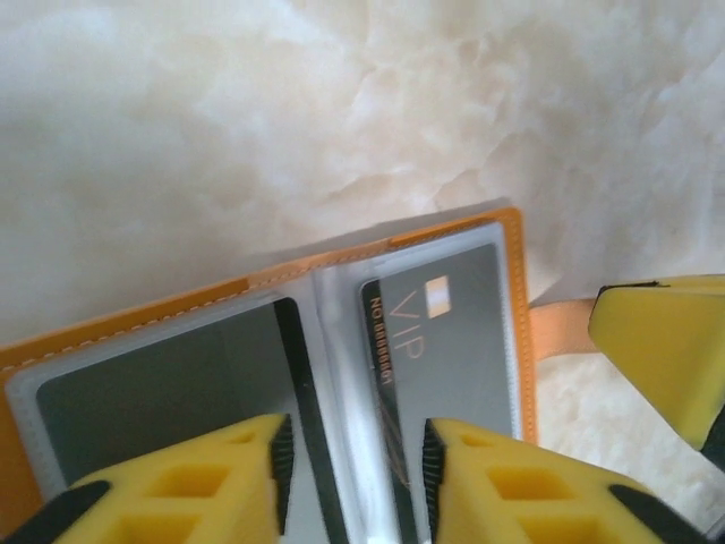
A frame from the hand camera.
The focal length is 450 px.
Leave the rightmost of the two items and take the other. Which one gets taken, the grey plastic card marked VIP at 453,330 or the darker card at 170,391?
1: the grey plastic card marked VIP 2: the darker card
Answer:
2
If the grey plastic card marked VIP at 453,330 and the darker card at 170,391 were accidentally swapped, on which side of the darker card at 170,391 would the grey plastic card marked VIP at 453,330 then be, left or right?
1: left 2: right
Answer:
1
